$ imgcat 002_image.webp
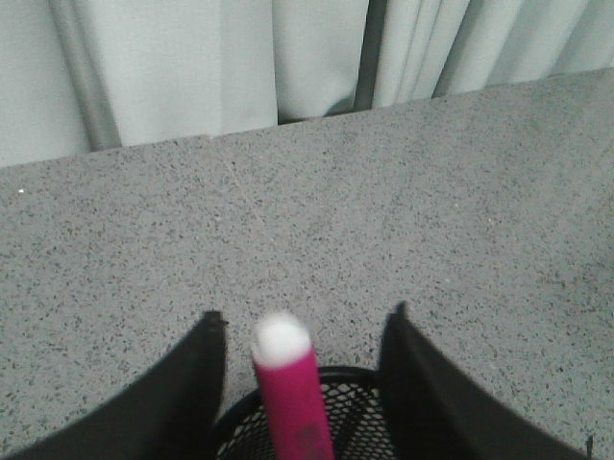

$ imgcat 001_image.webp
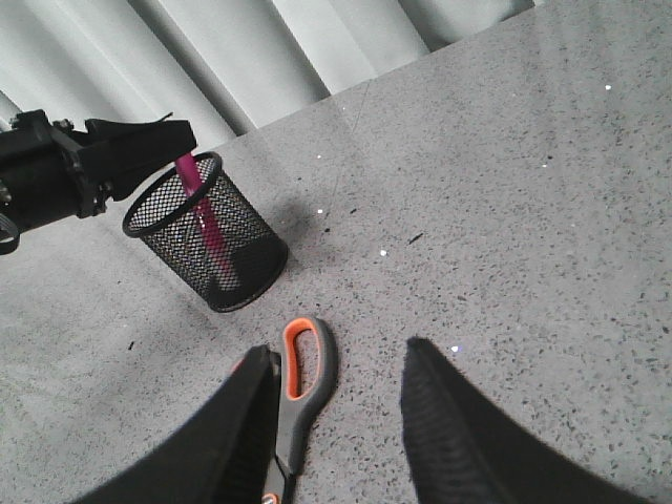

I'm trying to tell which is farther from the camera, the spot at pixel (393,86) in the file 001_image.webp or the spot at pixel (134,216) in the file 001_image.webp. the spot at pixel (393,86) in the file 001_image.webp
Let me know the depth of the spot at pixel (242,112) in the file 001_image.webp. 692 millimeters
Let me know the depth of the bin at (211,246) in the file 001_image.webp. 387 millimeters
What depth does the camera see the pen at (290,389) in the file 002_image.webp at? 115 millimeters
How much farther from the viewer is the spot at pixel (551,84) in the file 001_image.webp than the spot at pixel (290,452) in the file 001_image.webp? 124 millimeters
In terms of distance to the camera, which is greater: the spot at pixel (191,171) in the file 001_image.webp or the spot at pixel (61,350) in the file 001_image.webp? the spot at pixel (61,350) in the file 001_image.webp
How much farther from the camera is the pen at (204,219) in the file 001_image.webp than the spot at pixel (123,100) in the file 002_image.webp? 55 millimeters
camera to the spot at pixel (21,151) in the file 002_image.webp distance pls 303 millimeters
